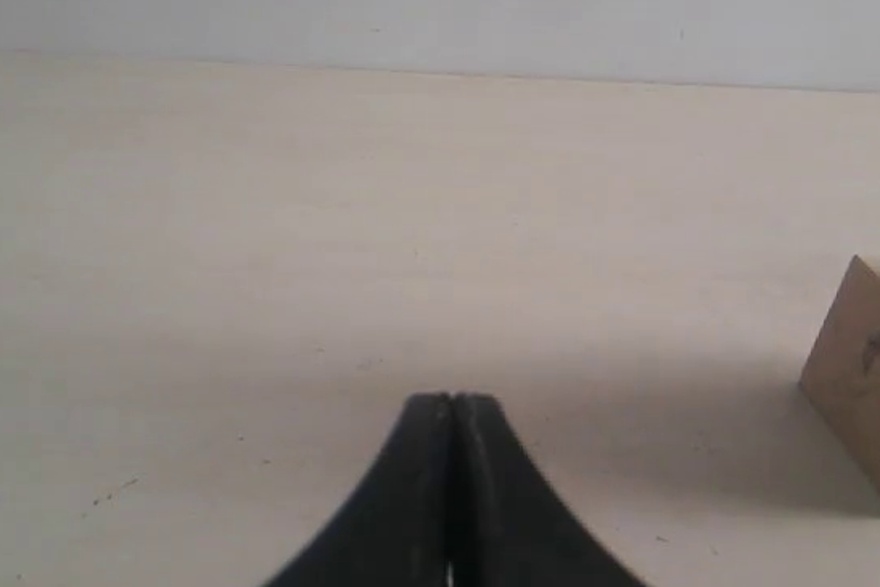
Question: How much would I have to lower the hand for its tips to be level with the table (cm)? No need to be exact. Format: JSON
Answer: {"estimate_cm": 17}

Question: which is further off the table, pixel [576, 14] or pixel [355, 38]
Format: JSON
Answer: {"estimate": "pixel [576, 14]"}

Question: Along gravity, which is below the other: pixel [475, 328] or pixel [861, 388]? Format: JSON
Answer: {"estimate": "pixel [475, 328]"}

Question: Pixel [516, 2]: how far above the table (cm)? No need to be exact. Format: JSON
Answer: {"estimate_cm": 6}

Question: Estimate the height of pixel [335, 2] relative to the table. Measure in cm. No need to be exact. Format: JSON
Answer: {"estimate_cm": 5}

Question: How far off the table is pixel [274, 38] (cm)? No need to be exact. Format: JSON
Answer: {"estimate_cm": 2}

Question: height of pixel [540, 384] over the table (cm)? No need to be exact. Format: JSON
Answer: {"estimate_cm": 0}

